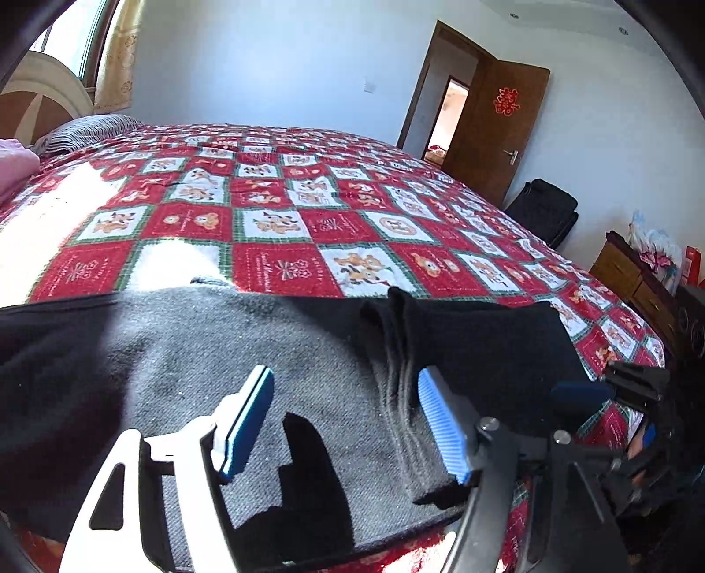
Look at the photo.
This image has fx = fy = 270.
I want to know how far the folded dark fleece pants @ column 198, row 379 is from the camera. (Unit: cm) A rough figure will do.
12 cm
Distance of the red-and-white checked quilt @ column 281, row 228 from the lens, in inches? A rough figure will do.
11 in
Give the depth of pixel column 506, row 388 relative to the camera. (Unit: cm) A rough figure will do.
16 cm
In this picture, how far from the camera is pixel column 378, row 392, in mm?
140 mm
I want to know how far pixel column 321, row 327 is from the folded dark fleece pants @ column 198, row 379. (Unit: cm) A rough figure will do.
8 cm
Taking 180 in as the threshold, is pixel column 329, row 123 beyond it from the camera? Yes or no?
No
